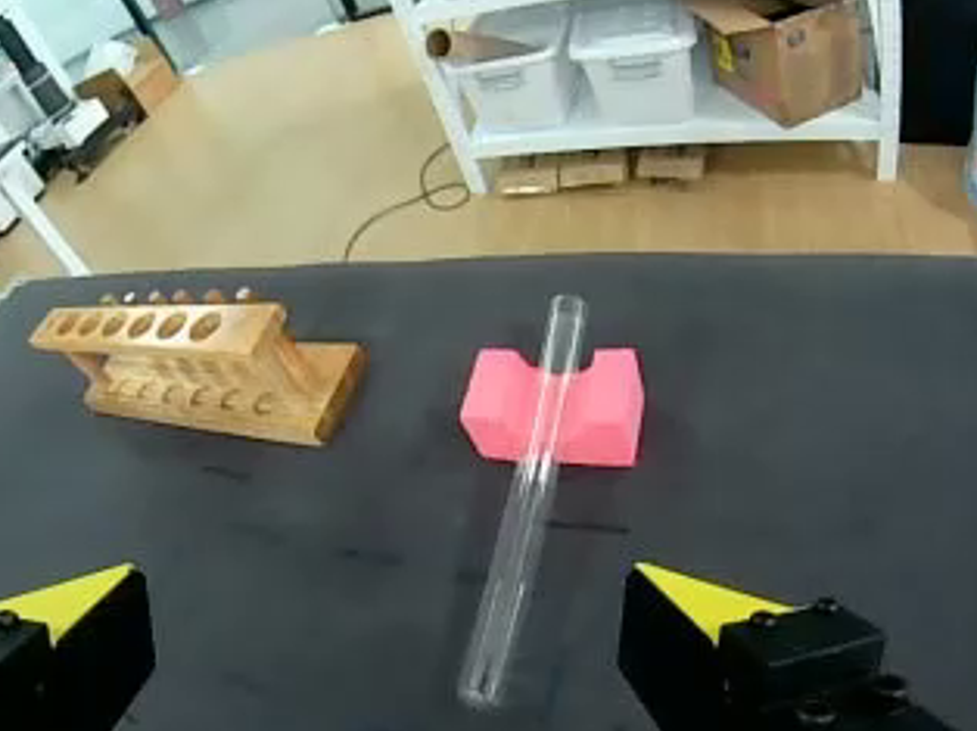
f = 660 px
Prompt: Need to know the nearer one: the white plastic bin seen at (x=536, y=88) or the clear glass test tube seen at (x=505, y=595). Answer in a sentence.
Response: Between the white plastic bin seen at (x=536, y=88) and the clear glass test tube seen at (x=505, y=595), the one more in the foreground is the clear glass test tube.

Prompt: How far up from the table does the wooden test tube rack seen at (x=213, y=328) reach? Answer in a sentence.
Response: The wooden test tube rack seen at (x=213, y=328) rises 8.6cm from the table.

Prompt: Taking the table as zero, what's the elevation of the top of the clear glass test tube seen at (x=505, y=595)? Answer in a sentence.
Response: The top of the clear glass test tube seen at (x=505, y=595) is 4.0cm above the table.

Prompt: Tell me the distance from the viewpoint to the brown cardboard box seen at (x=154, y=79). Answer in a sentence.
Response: The z-distance from the camera to the brown cardboard box seen at (x=154, y=79) is 378.7cm.

